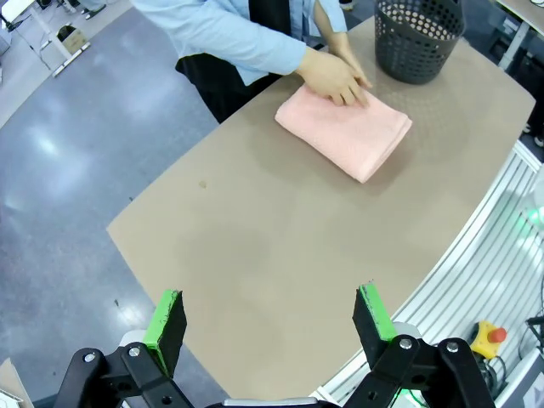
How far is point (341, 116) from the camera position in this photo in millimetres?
658

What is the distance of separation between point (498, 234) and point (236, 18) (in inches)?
34.19

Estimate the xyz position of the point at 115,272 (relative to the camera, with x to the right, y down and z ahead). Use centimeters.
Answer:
(-88.8, 36.3, 158.3)

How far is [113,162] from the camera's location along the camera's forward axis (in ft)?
6.001

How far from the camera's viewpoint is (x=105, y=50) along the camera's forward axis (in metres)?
2.276

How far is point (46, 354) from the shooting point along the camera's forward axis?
56.62 inches

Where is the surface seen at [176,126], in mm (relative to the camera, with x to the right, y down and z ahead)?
(-602, -526, 1856)

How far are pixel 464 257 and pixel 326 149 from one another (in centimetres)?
48.2

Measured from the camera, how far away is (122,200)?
173.0 centimetres

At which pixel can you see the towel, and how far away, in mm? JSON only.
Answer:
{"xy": [343, 129], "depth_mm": 645}

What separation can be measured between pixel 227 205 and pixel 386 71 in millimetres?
560

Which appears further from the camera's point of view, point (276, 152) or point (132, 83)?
point (132, 83)

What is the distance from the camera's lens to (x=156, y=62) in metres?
2.093

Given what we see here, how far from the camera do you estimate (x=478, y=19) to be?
1.624m

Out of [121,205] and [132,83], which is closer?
[121,205]

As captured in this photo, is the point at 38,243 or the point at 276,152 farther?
the point at 38,243

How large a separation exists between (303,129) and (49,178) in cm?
209.9

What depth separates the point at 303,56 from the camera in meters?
0.577
